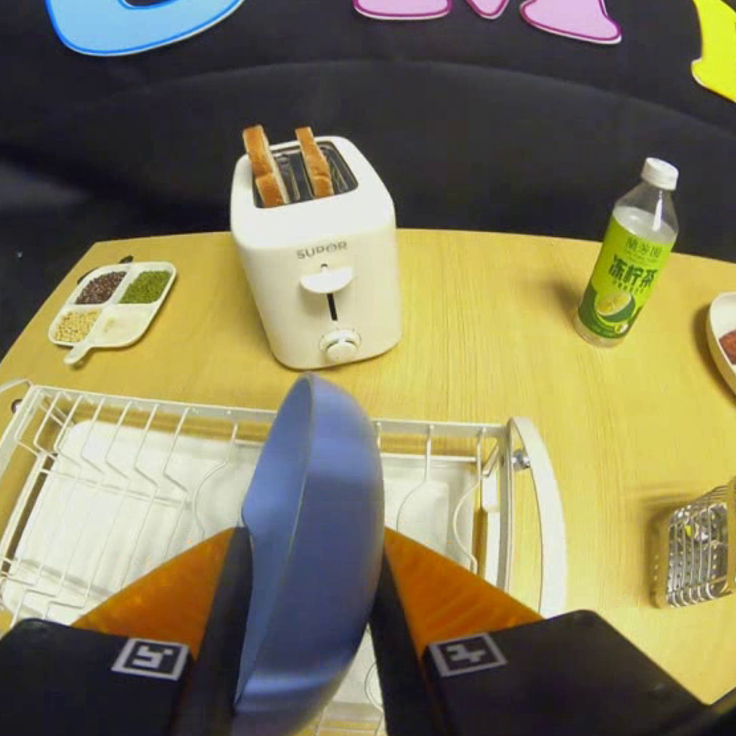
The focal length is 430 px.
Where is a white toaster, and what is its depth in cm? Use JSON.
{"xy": [318, 247], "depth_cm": 28.9}
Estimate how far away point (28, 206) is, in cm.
59.7
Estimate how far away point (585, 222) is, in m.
0.53
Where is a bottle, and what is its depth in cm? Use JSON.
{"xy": [637, 244], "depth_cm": 27.1}
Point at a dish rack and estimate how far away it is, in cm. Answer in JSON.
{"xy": [113, 483], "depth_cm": 34.4}
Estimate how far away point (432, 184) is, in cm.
53.0
